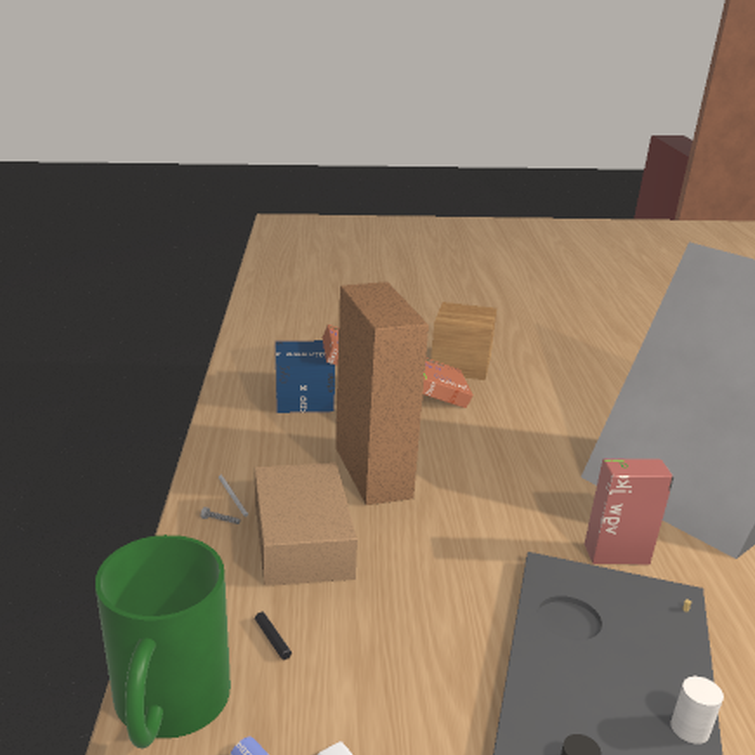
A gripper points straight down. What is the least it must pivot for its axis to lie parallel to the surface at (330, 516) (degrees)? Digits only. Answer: 90
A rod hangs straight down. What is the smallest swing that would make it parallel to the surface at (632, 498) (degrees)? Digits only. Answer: 0
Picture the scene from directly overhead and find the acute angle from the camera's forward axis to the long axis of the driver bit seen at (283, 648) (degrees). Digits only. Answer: 34
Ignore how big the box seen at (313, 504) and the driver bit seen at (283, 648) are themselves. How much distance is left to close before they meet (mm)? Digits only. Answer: 33
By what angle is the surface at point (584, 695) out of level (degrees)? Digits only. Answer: 0
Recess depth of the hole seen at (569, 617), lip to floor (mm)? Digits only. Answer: 5
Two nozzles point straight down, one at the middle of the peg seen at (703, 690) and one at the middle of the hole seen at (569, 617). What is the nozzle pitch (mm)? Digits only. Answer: 101
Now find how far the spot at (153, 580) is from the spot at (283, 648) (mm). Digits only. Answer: 98
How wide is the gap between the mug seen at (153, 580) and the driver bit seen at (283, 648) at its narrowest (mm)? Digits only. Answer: 34
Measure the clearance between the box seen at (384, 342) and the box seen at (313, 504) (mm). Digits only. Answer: 23
